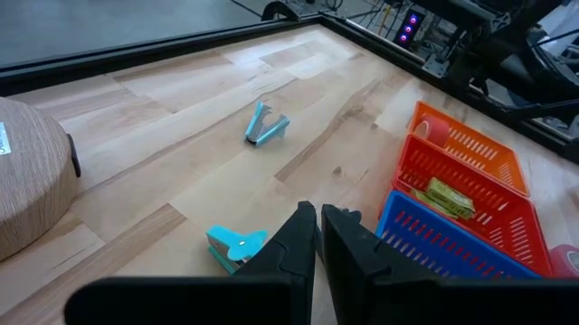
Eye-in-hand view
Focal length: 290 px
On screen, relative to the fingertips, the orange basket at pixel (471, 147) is higher.
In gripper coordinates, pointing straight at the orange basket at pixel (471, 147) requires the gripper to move down.
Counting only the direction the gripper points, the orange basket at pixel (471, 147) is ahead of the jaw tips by 13.5 inches.
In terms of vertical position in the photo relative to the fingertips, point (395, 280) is further down.
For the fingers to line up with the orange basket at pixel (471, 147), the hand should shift 10.6 inches to the right.
